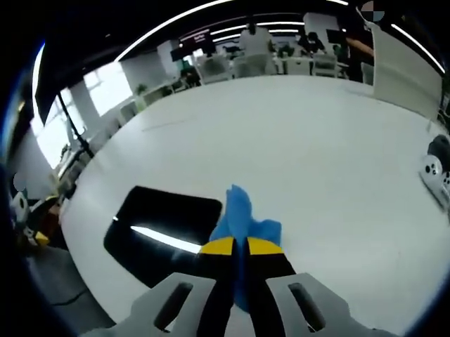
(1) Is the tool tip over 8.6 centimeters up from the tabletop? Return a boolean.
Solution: False.
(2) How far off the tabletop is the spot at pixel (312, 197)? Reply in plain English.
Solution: The spot at pixel (312, 197) is 0.0 centimeters above the tabletop.
